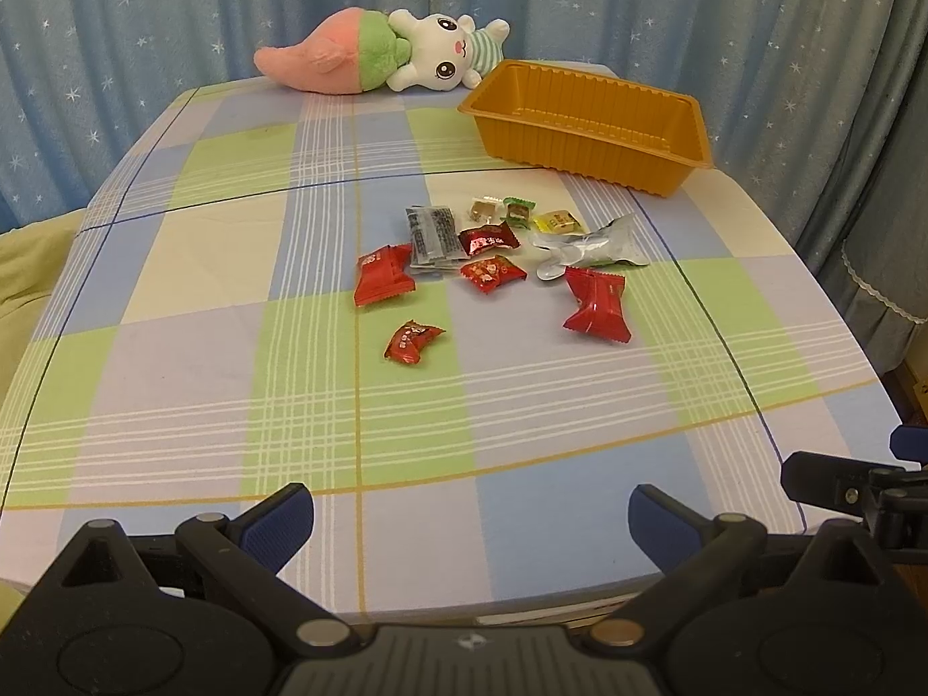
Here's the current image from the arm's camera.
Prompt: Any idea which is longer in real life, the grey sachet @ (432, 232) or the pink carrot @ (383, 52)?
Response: pink carrot

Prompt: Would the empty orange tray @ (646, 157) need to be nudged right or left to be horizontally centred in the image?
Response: left

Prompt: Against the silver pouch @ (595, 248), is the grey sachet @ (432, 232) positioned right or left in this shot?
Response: left

